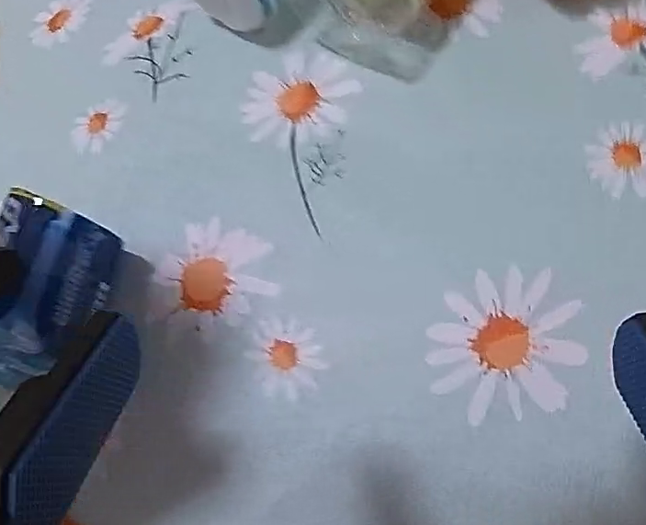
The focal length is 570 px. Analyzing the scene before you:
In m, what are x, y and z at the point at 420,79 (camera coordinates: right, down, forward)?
(0.048, -0.090, 0.268)

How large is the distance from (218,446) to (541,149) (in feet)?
0.64

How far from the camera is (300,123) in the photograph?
27.8cm

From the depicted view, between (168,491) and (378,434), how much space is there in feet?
0.32

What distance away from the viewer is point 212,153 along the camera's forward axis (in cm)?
28.7

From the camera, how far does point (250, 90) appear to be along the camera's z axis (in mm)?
294

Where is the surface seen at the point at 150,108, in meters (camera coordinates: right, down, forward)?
(-0.102, -0.087, 0.310)

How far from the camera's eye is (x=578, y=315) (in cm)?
21.3

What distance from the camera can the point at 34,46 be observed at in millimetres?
368

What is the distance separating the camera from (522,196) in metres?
0.23

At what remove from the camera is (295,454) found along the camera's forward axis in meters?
0.23

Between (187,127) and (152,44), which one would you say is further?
(152,44)

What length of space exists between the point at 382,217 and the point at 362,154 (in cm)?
3.4

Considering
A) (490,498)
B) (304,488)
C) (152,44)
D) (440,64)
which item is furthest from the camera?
(152,44)

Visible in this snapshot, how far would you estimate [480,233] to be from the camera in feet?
0.78

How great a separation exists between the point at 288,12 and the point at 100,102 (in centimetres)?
13.0

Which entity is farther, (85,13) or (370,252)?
(85,13)

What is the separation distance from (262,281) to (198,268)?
0.03 metres

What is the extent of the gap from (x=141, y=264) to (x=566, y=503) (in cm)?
22.2

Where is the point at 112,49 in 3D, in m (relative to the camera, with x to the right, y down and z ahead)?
(-0.143, -0.136, 0.338)

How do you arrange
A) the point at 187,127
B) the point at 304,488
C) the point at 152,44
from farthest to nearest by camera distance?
the point at 152,44 → the point at 187,127 → the point at 304,488

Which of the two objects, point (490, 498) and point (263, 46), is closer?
point (490, 498)

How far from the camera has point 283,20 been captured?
0.998ft
